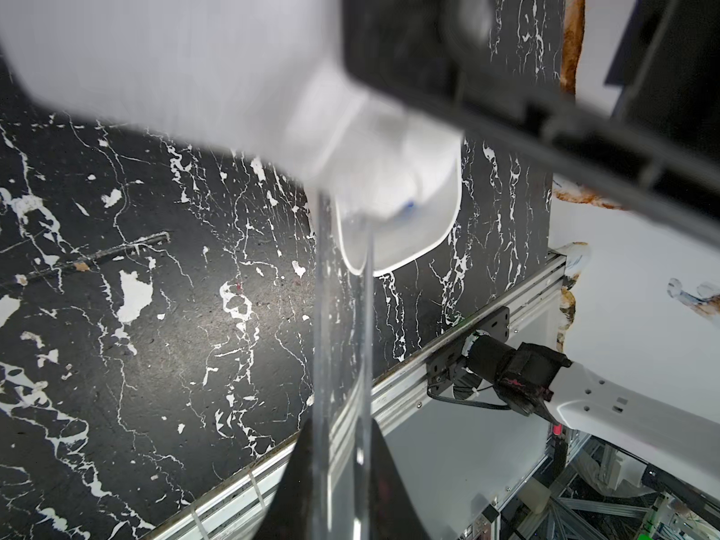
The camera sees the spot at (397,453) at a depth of 19.2 inches.
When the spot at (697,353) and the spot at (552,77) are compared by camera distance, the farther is the spot at (697,353).
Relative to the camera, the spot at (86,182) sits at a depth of 7.9 inches.
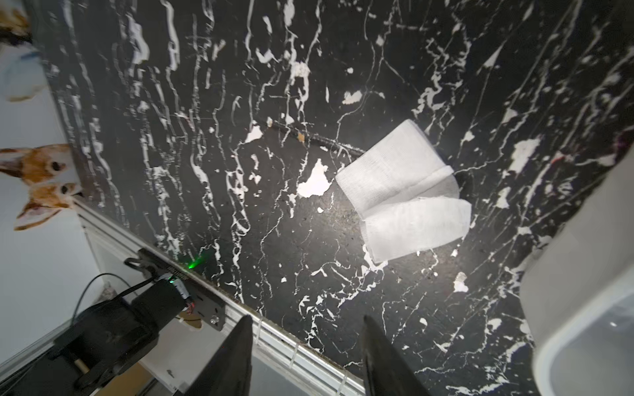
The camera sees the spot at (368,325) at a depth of 3.5 inches.
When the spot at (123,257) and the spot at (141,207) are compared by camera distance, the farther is the spot at (123,257).
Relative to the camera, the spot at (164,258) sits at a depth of 15.1 inches.
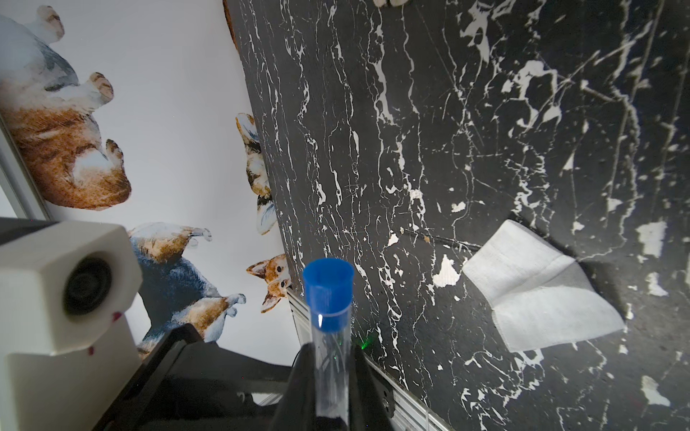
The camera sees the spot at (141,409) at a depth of 3.7 inches.
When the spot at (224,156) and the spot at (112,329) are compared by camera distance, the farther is the spot at (224,156).
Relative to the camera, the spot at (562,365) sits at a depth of 7.8 inches.
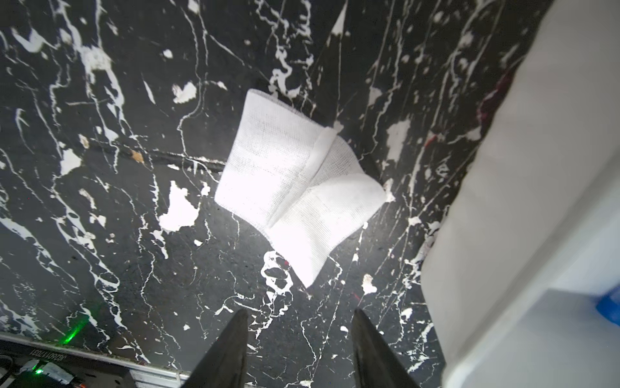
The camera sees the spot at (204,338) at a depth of 8.5 inches.
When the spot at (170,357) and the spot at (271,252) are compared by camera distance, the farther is the spot at (170,357).
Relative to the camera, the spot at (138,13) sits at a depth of 4.0 inches.
